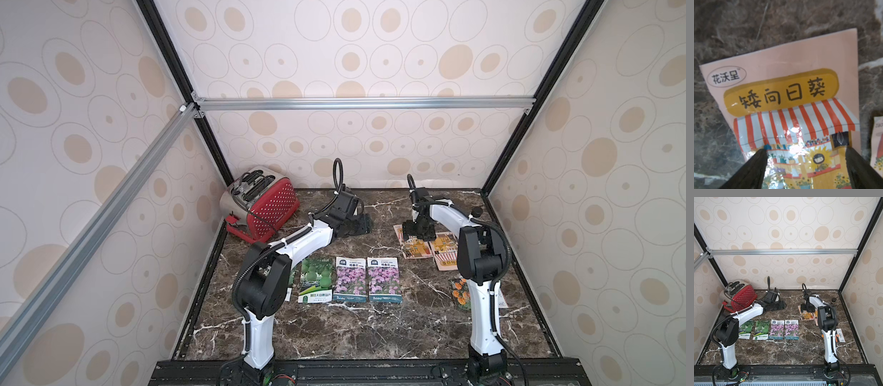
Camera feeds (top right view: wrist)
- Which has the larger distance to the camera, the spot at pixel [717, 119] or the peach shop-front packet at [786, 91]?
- the spot at pixel [717, 119]
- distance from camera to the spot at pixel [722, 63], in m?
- 0.087 m
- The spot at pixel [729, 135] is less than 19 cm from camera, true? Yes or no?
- yes
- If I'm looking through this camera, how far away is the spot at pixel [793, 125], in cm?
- 8.9 cm
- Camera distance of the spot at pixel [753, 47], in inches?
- 3.2 in
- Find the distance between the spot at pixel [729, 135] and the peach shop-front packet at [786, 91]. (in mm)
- 68 mm
